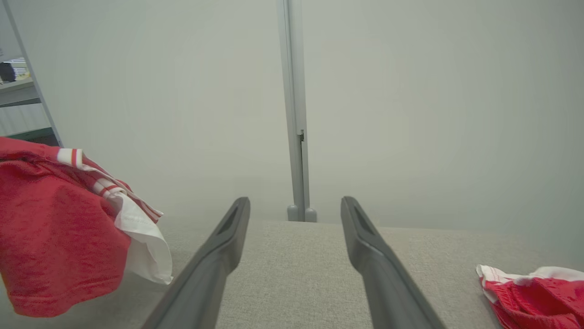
* **the spot at 257,194 range from camera:** 80.6 centimeters
* **depth of the garment seen at 55,233:** 16.7 centimeters
* **the spot at 241,16 distance from viewpoint:** 59.7 centimeters
